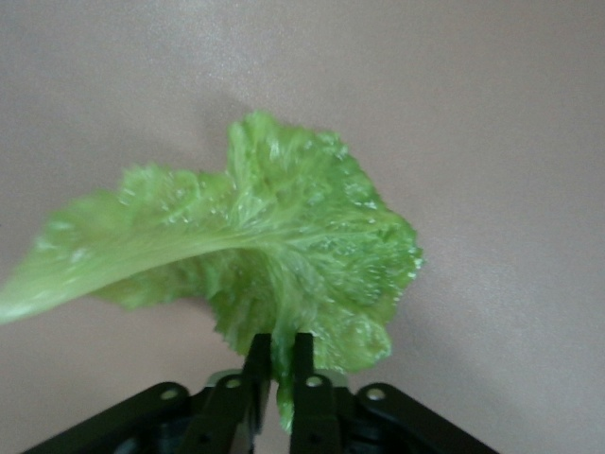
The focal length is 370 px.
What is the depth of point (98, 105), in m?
0.170
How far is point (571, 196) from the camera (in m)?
0.193
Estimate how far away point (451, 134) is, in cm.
18.3
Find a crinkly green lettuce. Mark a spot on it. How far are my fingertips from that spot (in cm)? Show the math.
Where the fingertips would meet: pixel (282, 369), depth: about 16.4 cm
Crinkly green lettuce: pixel (284, 247), depth: about 14.9 cm
Forward = object depth - fingertip depth = 14.9 - 16.4 = -1.5 cm
Right of the fingertips: about 0.2 cm
Down from the fingertips: about -5.6 cm
Distance = sqrt(forward^2 + right^2 + down^2) = sqrt((-1.5)^2 + 0.2^2 + (-5.6)^2) = 5.8 cm
